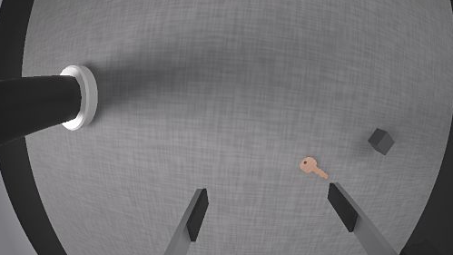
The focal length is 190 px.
Input: How do I get my jaws over to the cube? Need all three directions.
Output: 14cm right, then 1cm up, then 9cm forward
Input: What horizontal-and-vertical displacement aligns the gripper with the point at (197, 250)?
Output: 9cm left, then 17cm down
Input: how far is the key in front of gripper along the direction its pointing
Output: about 11cm
Input: Moving forward 20cm along where it's aimed, does the hand stay short of the point at (197, 250)? (yes/no)
Output: no
